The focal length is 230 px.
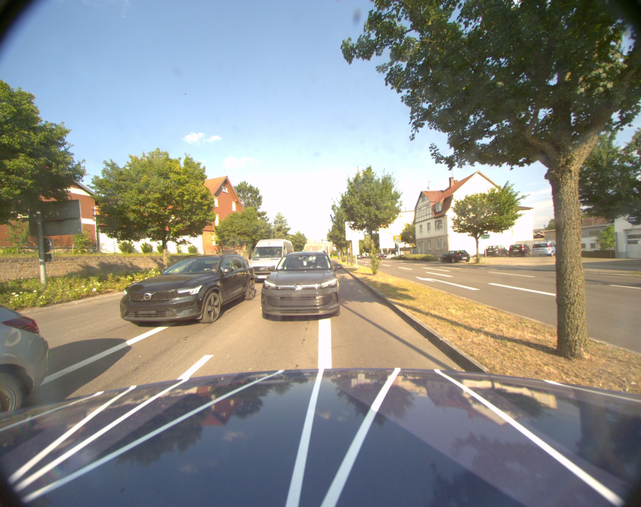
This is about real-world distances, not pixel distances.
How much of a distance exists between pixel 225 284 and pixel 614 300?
1133cm

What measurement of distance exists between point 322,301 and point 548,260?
27.6m

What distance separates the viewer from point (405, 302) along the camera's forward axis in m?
6.70

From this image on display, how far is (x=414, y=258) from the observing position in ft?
120

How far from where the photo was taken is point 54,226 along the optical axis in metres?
9.31

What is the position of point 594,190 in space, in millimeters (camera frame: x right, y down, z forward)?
(14780, -3520, 12182)

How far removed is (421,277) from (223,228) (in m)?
20.4

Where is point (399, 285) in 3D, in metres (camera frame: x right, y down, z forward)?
(3.50, 1.30, 10.11)

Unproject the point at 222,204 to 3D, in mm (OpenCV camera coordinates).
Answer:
(-15855, -8222, 35944)

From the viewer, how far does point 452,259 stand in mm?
25827

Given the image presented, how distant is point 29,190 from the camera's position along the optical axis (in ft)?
23.6

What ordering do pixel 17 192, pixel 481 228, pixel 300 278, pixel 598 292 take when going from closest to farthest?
pixel 300 278, pixel 17 192, pixel 598 292, pixel 481 228

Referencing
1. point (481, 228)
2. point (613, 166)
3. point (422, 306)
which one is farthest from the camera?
point (481, 228)

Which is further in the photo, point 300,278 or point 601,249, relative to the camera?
point 601,249

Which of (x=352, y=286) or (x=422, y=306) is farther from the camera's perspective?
(x=352, y=286)

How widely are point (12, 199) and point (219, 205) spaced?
29949 millimetres

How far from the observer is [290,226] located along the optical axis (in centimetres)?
5126

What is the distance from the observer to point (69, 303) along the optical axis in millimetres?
8006

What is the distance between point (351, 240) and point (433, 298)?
14172 mm

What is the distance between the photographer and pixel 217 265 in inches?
245

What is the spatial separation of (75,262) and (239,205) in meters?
25.2

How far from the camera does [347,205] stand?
12.2 m

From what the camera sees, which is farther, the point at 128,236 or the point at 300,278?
the point at 128,236
